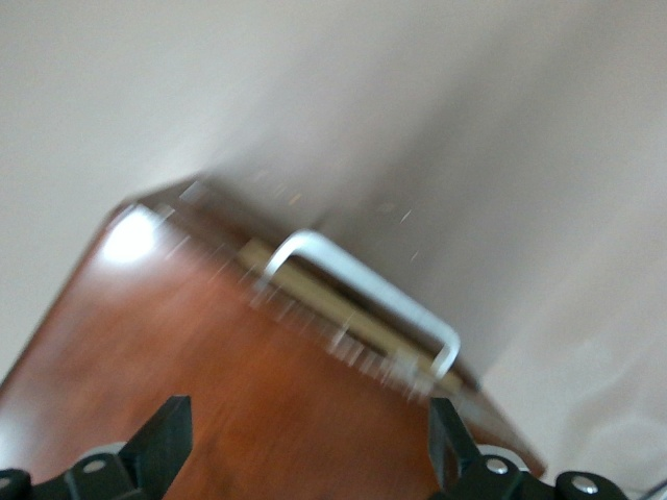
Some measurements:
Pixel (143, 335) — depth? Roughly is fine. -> 23 centimetres
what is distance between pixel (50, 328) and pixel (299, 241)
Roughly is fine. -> 15 centimetres
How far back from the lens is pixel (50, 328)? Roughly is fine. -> 22 centimetres
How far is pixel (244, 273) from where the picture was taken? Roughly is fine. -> 23 centimetres
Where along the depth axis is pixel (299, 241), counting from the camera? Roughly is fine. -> 28 centimetres
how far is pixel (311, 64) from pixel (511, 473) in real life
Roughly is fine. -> 39 centimetres
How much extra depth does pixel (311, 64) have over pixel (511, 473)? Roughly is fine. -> 30 centimetres
